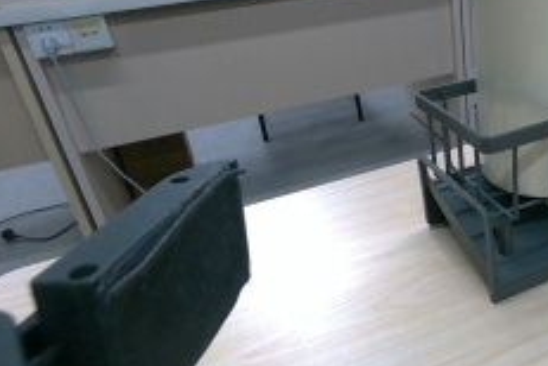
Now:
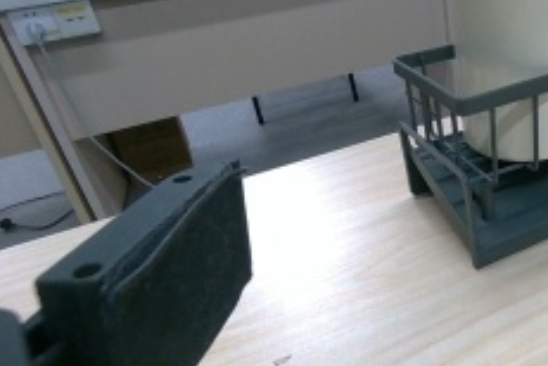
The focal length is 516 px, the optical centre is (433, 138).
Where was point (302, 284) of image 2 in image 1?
[320, 313]
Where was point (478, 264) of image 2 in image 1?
[495, 298]
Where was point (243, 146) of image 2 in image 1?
[247, 162]
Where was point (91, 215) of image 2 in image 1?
[93, 226]
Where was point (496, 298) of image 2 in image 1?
[515, 333]
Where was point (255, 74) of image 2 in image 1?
[261, 92]
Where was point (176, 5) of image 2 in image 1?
[189, 23]
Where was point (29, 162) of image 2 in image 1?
[35, 174]
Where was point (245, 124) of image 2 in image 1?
[250, 141]
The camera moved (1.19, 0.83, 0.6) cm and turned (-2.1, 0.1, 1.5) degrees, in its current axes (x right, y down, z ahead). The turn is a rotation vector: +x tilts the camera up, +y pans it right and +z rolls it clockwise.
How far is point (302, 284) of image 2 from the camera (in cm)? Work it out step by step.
Same point in image 1: (320, 313)
Lens distortion: small
With the camera's turn undone = (320, 313) rotated by (2.1, -0.1, -1.5) degrees = (325, 295)
Disparity in x = 325 − 302 = 23 px
Pixels from centre = 325 − 433 = -108 px
Depth = (focal length × move right − pixels from centre × move ahead) / disparity = (516 × 1.19 − (-108) × 0.6) / 23 = (614.04 − (-64.8)) / 23 = 678.84 / 23 = 29.5 cm
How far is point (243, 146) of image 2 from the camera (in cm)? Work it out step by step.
Same point in image 1: (247, 162)
Lens distortion: small
With the camera's turn undone = (247, 162) rotated by (2.1, -0.1, -1.5) degrees = (247, 148)
Disparity in x = 247 − 243 = 4 px, too small to triangulate
Depth by eye ≈ 199.6 cm
